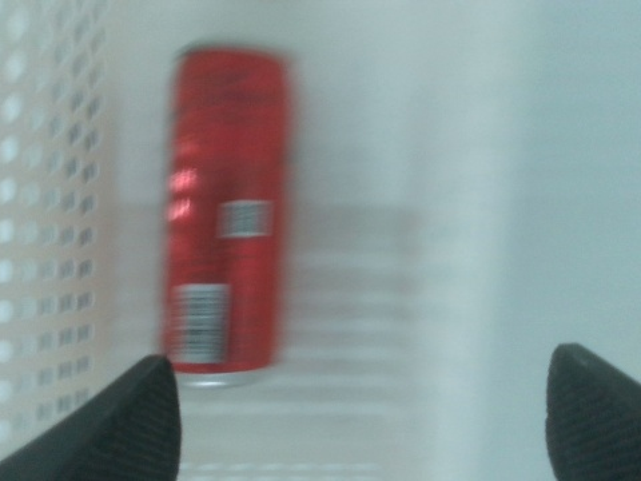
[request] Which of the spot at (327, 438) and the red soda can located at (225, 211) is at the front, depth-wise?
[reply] the red soda can located at (225, 211)
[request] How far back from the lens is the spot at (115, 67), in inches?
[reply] 11 in
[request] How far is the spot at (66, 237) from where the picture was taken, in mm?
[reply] 278 mm
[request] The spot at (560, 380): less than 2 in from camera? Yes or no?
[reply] no
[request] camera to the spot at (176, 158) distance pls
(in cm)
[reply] 26 cm
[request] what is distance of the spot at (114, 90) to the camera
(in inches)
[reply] 11 in
